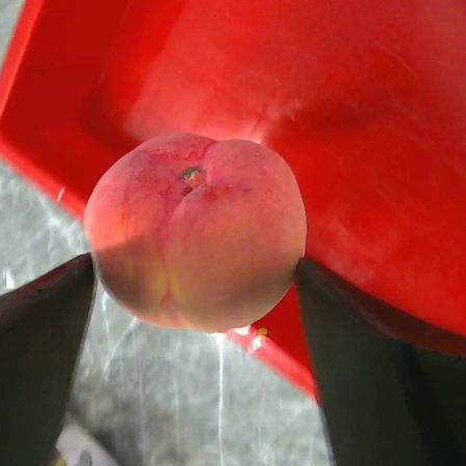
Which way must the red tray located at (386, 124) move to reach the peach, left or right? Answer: Left.
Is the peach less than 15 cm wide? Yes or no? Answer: Yes.
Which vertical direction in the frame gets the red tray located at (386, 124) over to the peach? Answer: Down.
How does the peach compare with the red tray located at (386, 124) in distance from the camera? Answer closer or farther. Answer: Closer.
